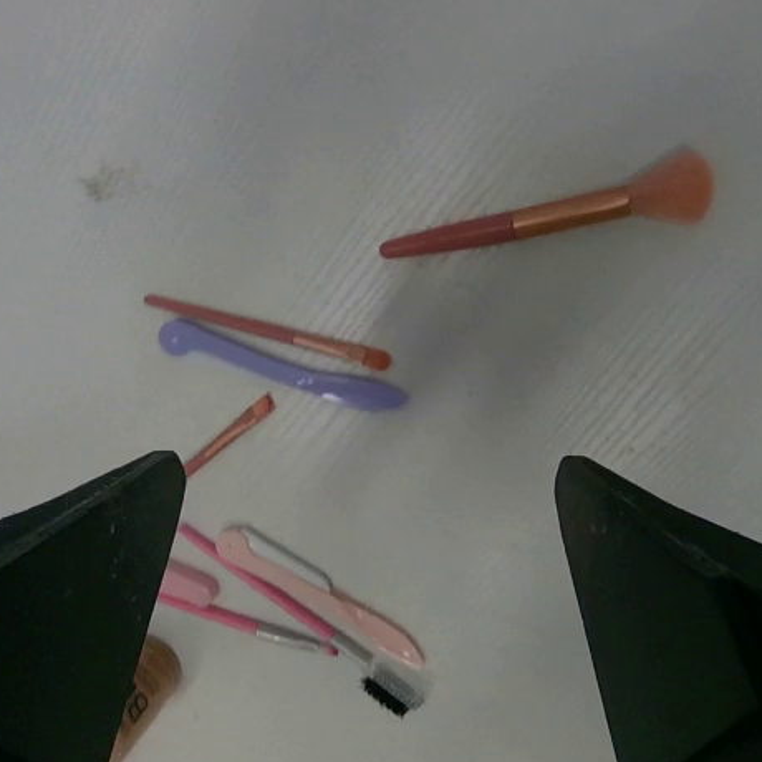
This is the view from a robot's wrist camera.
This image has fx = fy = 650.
Relative to the tan bottle at pixel (158, 675), the gripper is on the right.
the way the orange-pink makeup brush at pixel (673, 189) has to move sideways to be horizontally centred in the shot: left.
The way the tan bottle at pixel (158, 675) must go, vertically in the frame, to land at the orange-pink makeup brush at pixel (673, 189) is up.
